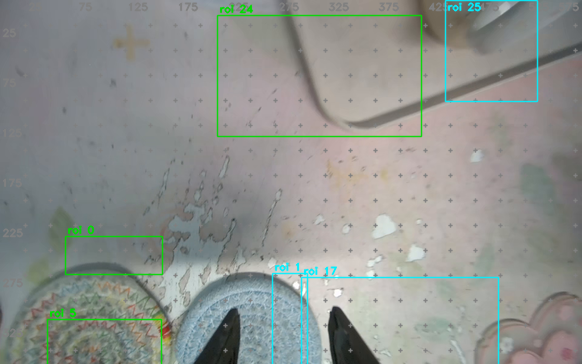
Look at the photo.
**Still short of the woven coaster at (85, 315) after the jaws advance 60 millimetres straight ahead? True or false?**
False

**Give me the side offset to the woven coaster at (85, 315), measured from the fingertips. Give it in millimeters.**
136 millimetres left

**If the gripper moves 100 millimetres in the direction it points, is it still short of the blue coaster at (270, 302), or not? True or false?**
False

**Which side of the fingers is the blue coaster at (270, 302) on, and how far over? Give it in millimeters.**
9 millimetres left

